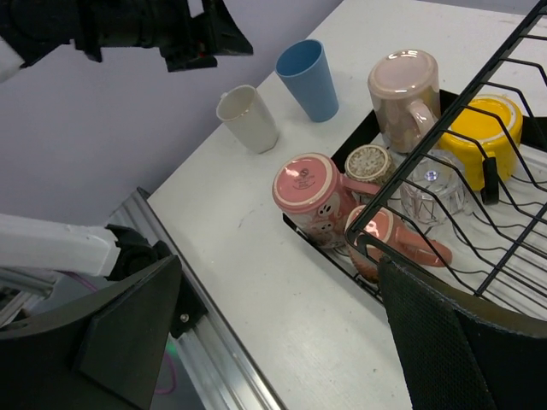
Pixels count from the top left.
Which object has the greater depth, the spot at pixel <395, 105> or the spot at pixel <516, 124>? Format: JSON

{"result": "spot at pixel <395, 105>"}

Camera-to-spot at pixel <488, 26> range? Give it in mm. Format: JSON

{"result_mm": 573}

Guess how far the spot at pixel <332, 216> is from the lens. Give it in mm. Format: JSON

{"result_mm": 409}

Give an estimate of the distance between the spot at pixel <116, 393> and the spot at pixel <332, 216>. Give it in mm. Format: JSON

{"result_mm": 338}

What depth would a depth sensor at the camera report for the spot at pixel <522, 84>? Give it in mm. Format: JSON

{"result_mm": 492}

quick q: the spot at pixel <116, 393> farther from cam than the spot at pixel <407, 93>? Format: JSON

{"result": false}

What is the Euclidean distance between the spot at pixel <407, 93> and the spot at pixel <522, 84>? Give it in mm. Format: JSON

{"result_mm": 229}

